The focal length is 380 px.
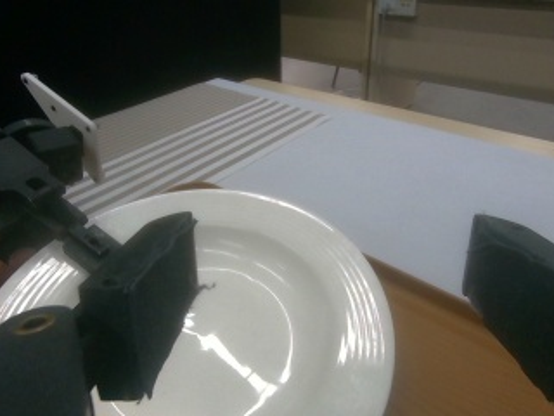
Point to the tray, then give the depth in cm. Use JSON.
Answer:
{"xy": [440, 345], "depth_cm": 23.1}

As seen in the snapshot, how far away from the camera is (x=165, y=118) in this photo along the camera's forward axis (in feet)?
1.891

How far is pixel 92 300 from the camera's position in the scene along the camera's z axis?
2.59 inches

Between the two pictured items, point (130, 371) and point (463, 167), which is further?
point (463, 167)

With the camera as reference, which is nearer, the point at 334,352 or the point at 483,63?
the point at 334,352

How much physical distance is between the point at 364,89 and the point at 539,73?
2.138 feet

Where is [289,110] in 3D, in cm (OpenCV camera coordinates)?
(2.1, -15.1, 58.0)

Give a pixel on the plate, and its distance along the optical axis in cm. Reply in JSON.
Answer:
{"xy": [257, 286], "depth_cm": 26.5}

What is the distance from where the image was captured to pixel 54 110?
11.52 inches

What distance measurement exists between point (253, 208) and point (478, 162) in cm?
29.2

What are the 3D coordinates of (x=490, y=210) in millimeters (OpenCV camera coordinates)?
(203, 2, 346)

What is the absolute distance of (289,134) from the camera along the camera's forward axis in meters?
0.510

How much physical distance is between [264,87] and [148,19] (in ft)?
0.866

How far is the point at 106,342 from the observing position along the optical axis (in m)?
0.068

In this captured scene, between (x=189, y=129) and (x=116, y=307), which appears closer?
(x=116, y=307)

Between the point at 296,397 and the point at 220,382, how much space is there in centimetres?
4.6

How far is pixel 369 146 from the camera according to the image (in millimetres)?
469

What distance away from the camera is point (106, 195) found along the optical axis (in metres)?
0.407

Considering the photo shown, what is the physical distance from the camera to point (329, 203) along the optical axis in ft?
1.219
